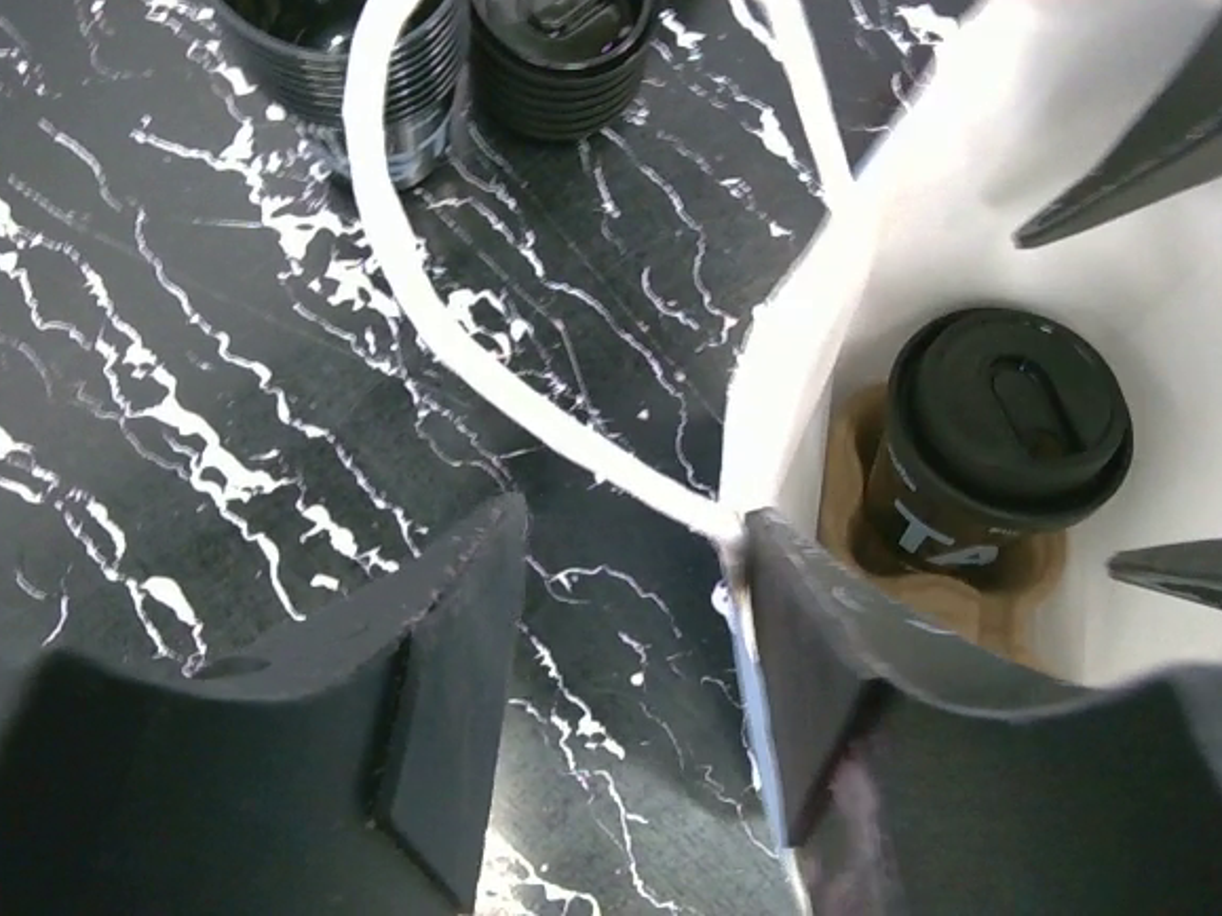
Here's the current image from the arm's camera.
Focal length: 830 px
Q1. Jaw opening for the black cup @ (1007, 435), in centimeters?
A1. 7.9 centimeters

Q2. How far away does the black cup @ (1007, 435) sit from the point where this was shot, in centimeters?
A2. 27.7 centimeters

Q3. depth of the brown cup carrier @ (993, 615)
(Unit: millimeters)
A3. 316 millimeters

